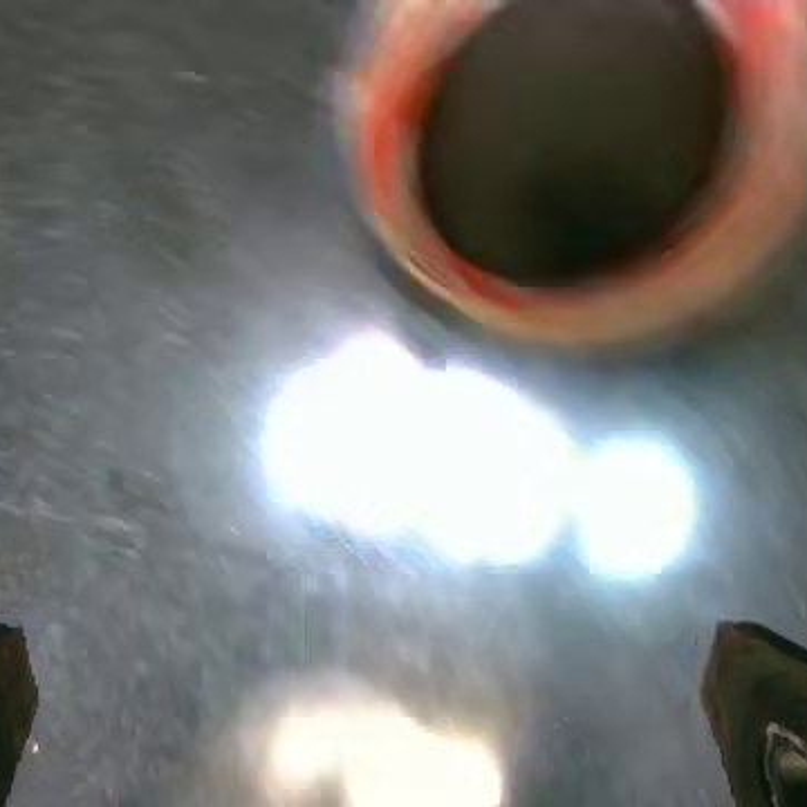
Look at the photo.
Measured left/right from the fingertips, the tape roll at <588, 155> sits 5.3cm to the right.
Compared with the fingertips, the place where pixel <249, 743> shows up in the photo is lower.
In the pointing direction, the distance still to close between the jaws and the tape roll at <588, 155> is 12.4cm.
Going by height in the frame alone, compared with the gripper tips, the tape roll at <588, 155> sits higher.
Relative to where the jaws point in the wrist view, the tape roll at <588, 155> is 4.3cm up.
